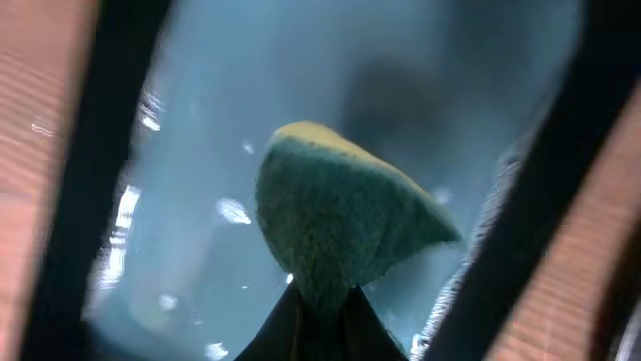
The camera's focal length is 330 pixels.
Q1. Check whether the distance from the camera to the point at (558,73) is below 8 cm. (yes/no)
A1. no

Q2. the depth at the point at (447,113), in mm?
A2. 147 mm

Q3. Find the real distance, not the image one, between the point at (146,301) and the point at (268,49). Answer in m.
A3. 0.149 m

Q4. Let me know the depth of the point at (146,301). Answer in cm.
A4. 17.8 cm

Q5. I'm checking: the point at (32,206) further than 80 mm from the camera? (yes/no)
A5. yes

